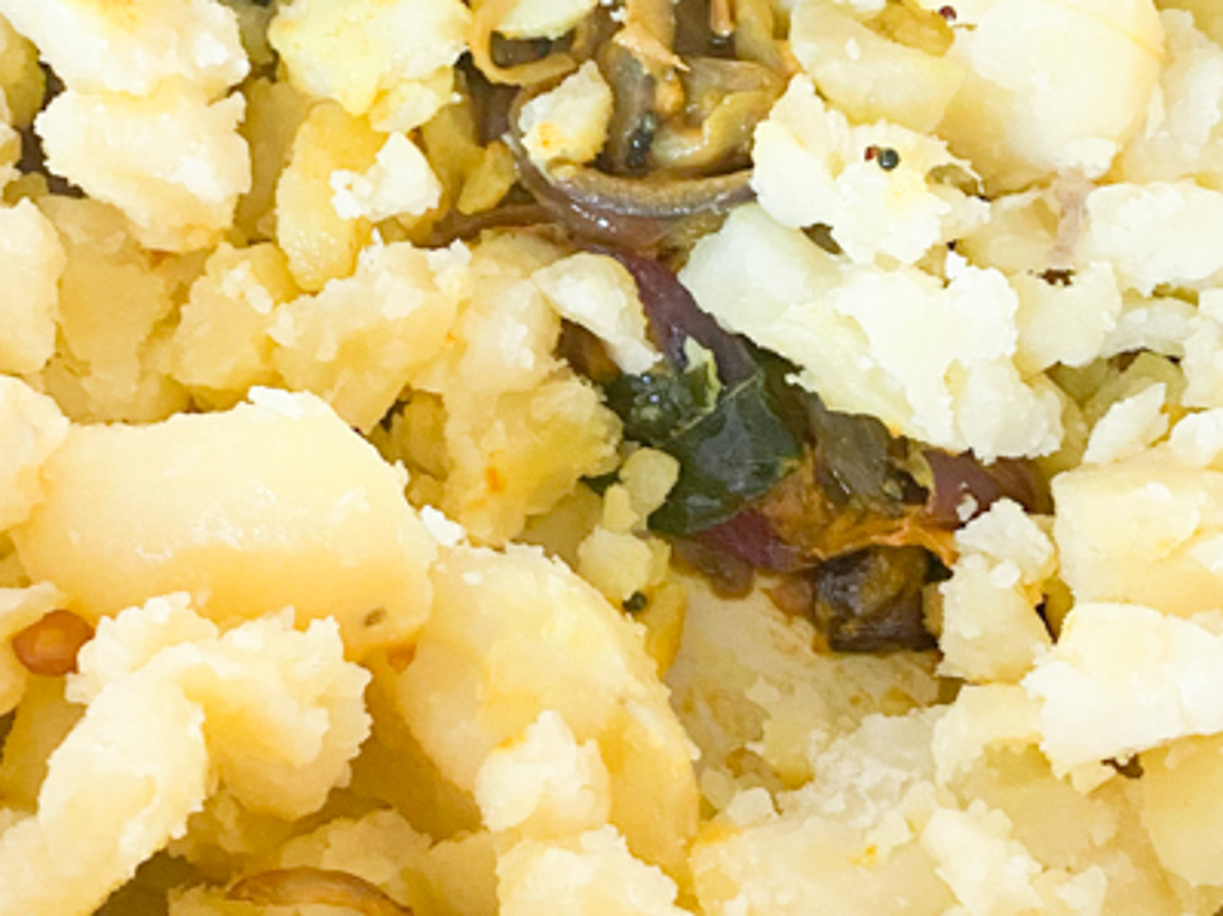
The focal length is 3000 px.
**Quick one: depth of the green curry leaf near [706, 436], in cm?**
33.5

